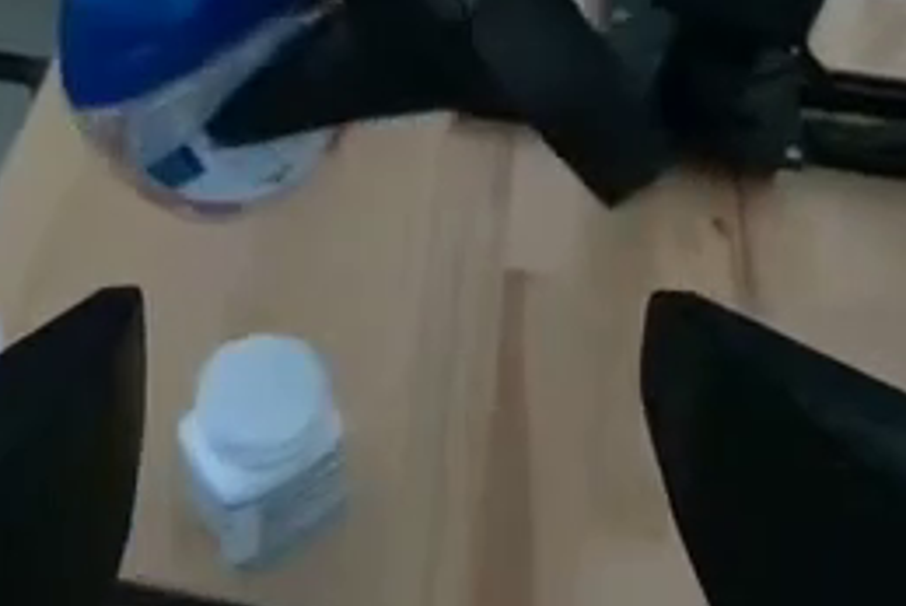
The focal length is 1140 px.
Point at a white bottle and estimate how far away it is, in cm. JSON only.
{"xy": [260, 429], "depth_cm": 33.9}
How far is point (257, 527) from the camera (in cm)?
36.7
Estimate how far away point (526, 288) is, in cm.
65.6
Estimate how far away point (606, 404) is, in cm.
60.7
